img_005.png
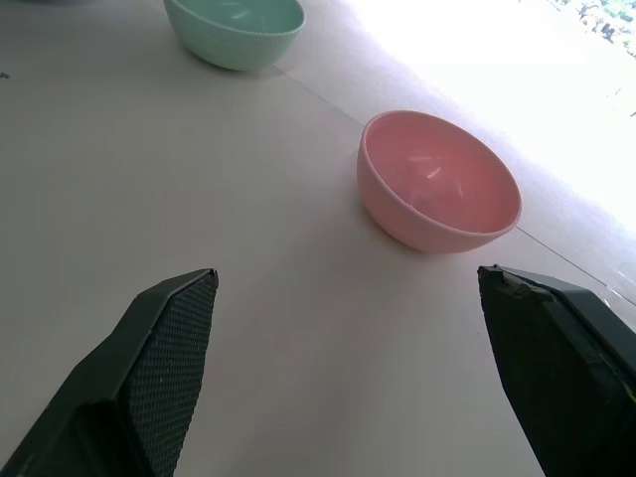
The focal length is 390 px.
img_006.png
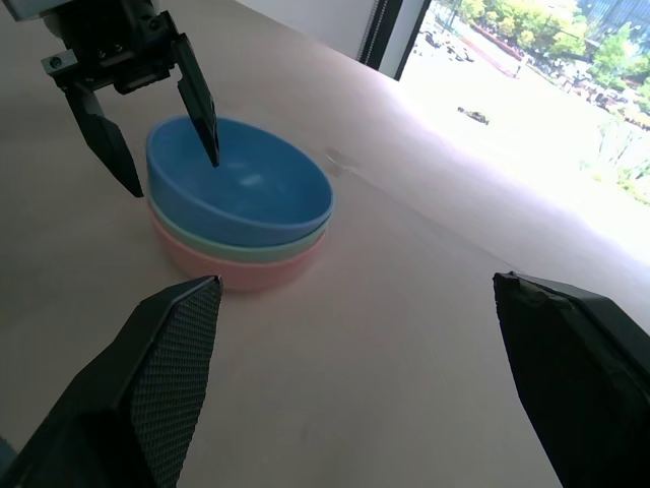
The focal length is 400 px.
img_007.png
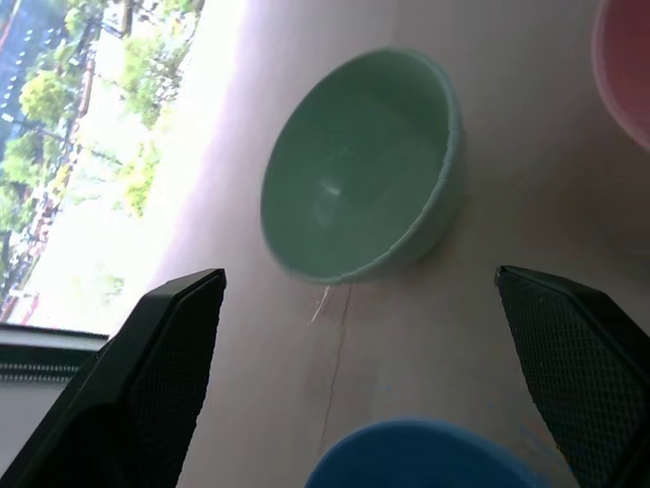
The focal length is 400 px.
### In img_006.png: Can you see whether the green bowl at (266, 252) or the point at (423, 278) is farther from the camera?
the point at (423, 278)

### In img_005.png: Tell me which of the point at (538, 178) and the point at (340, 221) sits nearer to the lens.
the point at (340, 221)

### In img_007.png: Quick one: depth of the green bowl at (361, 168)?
259mm

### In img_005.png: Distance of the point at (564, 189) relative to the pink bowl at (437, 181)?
215mm

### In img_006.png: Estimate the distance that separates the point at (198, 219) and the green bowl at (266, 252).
48mm

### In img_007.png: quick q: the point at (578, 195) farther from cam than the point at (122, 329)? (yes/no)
yes

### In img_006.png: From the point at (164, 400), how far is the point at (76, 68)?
240mm

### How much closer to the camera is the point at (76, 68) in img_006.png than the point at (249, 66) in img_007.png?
248mm

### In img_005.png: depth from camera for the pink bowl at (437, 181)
341mm

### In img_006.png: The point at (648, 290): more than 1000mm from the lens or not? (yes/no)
no

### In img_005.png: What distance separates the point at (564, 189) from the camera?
451mm

